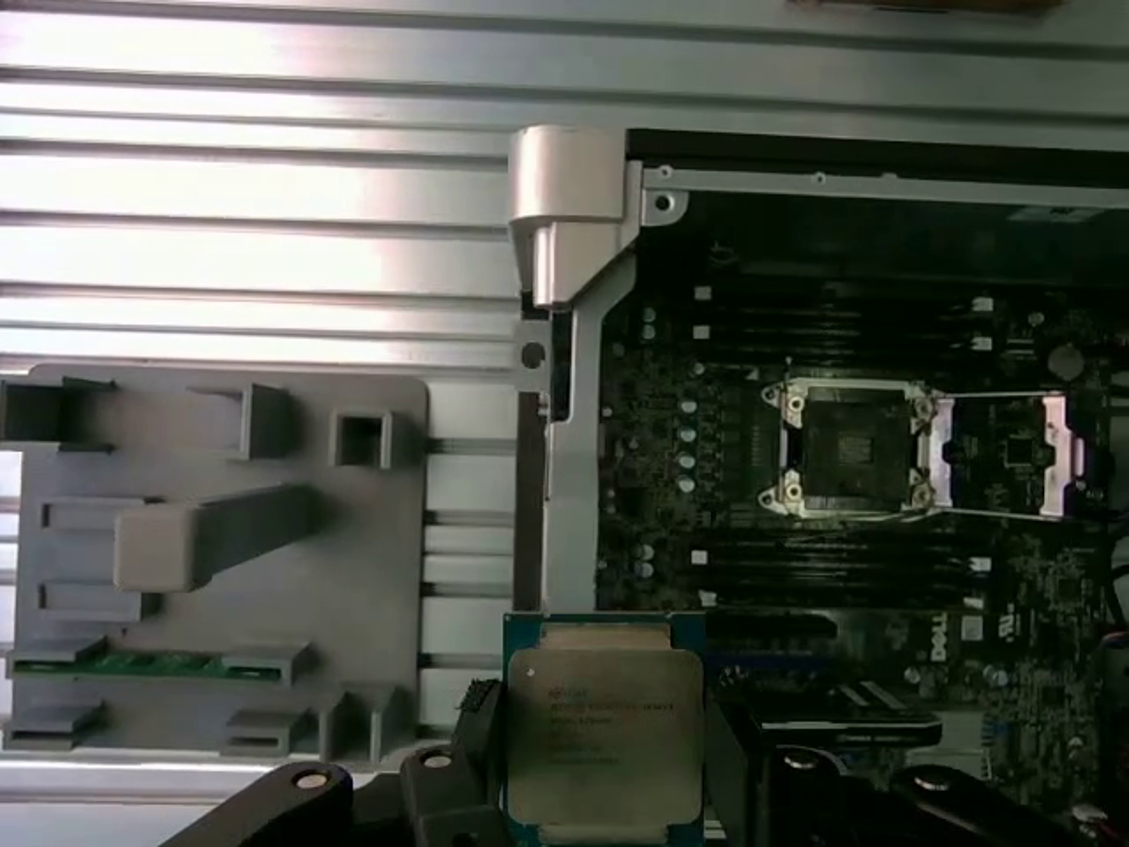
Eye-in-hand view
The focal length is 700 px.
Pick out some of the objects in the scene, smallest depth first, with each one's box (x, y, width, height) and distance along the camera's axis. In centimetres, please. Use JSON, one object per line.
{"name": "green RAM module", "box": [12, 651, 270, 32], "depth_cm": 35.9}
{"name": "computer chassis with motherboard", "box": [510, 127, 619, 690], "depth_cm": 37.3}

